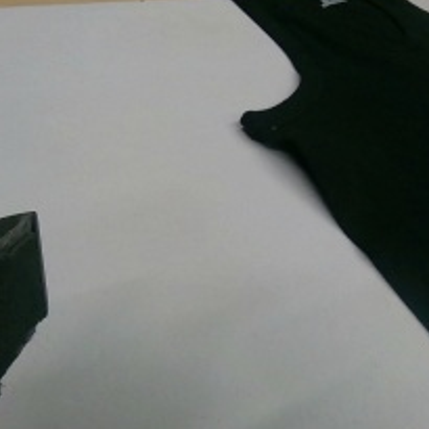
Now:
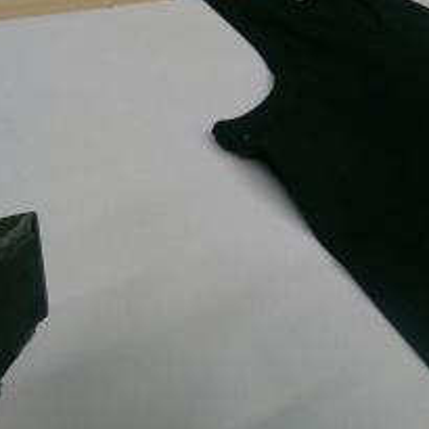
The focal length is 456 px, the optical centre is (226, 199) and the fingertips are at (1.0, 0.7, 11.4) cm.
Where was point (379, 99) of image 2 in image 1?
[401, 102]
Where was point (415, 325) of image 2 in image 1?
out of view
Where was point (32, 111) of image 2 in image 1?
[67, 92]
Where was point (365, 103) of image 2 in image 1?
[387, 105]
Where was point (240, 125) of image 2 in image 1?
[268, 117]
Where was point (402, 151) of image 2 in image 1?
[422, 151]
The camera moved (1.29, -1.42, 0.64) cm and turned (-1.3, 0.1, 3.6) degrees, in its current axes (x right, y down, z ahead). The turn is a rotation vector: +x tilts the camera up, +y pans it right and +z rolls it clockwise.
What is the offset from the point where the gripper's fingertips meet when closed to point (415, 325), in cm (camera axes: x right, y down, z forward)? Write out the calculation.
Same point in image 1: out of view, so can't triangulate
Estimated depth ≈ 19.4 cm
Right of the camera = (x - centre x) · depth / focal length = (415 - 226) · 19.4 / 456 = 8.0 cm
Down from the camera = (y - centre y) · depth / focal length = (325 - 199) · 19.4 / 456 = 5.4 cm
Offset = (right, down, depth) - fingertips = (8.0, 5.4, 19.4) - (1.0, 0.7, 11.4) = (7.0, 4.7, 8.0) cm
Would the fingertips close on that exact spot? no
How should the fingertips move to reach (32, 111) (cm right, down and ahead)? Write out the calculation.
Same point in image 1: (67, 92)
Lens distortion: small
Without the rotation = (67, 92) rotated by (1.3, -0.1, -3.6) degrees = (58, 91)
Shift in x = 58 - 32 = 26 px
Pixels from centre = 58 - 226 = -168 px
Depth = (focal length · move right - pixels from centre · move ahead) / shift = (456 · 1.29 - (-168) · 0.64) / 26 = (588.24 - (-107.52)) / 26 = 695.76 / 26 = 26.8 cm
Right of the camera = (x - centre x) · depth / focal length = (32 - 226) · 26.8 / 456 = -11.4 cm
Down from the camera = (y - centre y) · depth / focal length = (111 - 199) · 26.8 / 456 = -5.2 cm
Offset = (right, down, depth) - fingertips = (-11.4, -5.2, 26.8) - (1.0, 0.7, 11.4) = (-12.4, -5.9, 15.4) cm
Would the fingertips close on that exact spot? no
